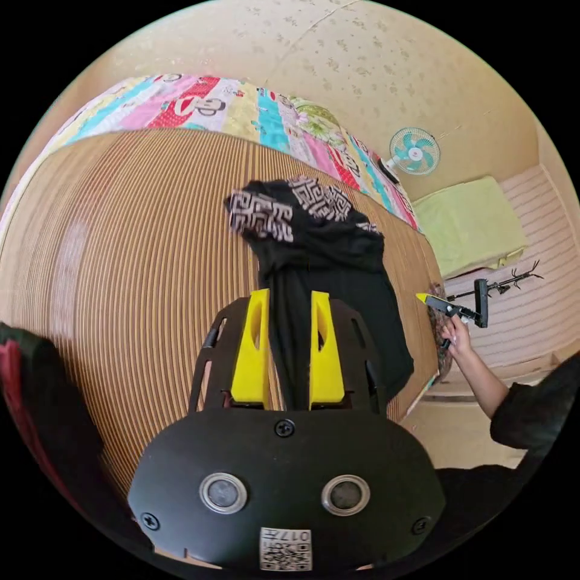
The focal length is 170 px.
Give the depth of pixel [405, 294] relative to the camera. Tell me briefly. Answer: Depth: 53.7 cm.
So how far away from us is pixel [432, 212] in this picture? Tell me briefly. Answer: Roughly 145.5 cm from the viewpoint.
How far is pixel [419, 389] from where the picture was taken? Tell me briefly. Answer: It's about 48.5 cm away.
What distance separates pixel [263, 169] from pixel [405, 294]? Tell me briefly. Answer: Estimated: 59.5 cm.
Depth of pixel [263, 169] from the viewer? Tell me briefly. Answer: Around 33.0 cm.
